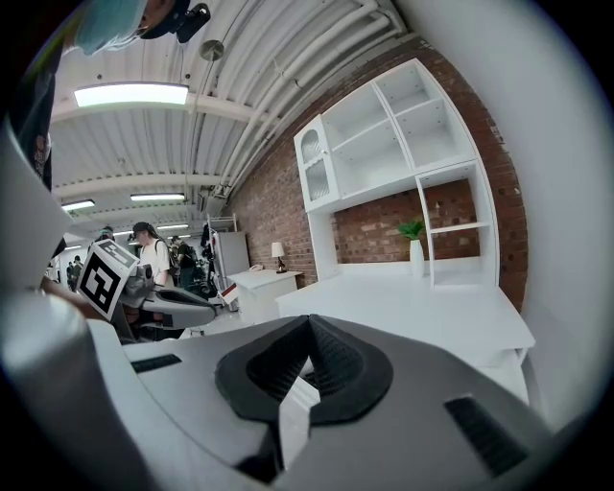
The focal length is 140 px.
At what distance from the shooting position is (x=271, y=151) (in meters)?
1.877

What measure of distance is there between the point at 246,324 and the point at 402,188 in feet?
7.907

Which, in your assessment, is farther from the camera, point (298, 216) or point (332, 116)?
point (298, 216)

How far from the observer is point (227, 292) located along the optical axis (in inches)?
73.00

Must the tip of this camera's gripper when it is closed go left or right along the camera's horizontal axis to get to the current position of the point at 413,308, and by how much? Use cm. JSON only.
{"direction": "right", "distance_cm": 38.1}

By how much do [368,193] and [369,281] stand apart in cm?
51.8

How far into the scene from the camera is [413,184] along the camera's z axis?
65.0 centimetres

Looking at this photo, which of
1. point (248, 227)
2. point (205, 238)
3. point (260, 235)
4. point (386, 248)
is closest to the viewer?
point (386, 248)

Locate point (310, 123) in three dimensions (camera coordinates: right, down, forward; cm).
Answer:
(1.5, -88.8, 88.3)

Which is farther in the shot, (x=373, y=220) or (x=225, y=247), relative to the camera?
(x=225, y=247)

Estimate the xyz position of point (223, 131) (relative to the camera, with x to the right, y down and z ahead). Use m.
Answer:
(-1.323, -1.747, 1.726)

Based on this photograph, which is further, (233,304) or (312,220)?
(233,304)

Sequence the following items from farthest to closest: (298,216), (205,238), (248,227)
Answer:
(205,238), (248,227), (298,216)

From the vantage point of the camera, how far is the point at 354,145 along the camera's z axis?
30.09 inches

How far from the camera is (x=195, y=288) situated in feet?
7.160

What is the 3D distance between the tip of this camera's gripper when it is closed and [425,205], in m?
0.688

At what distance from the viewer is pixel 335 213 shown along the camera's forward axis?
1232 mm

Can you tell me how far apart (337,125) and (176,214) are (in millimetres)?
5544

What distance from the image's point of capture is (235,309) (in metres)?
2.399

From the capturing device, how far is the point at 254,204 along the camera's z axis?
239.9 centimetres

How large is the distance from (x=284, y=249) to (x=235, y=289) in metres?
0.934

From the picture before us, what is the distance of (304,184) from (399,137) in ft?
2.201

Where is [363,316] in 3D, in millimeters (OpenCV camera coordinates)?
(194, 258, 464)

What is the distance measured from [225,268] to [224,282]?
24.6 cm

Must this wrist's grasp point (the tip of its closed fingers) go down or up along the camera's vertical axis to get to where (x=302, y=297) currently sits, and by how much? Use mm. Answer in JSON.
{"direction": "down", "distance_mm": 242}

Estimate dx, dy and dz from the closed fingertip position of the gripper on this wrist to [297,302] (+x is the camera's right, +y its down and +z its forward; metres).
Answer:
(-0.046, 0.248, 0.608)

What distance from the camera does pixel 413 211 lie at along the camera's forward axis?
78.8cm
